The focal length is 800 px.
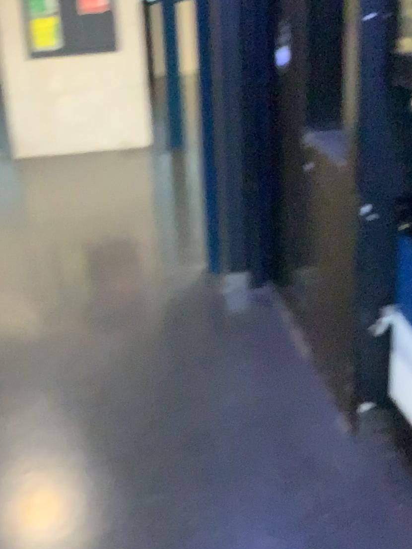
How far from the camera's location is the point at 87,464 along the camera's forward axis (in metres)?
2.49

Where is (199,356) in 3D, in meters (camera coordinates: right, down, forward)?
(-0.03, 0.33, 3.20)

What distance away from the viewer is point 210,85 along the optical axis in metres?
3.41

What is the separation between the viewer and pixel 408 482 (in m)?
2.33

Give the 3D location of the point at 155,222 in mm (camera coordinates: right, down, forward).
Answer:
(-318, -323, 4971)

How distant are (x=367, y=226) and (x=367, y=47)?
486 mm

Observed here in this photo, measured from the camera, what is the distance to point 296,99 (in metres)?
2.80

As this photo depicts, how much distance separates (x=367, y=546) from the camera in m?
2.09

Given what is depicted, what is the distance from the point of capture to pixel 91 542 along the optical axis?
2132mm

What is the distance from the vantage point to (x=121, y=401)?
287 centimetres

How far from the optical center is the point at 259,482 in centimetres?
237

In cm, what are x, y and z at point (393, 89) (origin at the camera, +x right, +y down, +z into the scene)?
(50, -50, 219)

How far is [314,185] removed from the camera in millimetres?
2633

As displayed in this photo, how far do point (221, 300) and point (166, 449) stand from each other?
4.21 ft

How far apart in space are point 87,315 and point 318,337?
4.44 feet

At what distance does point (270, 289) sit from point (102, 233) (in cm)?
148
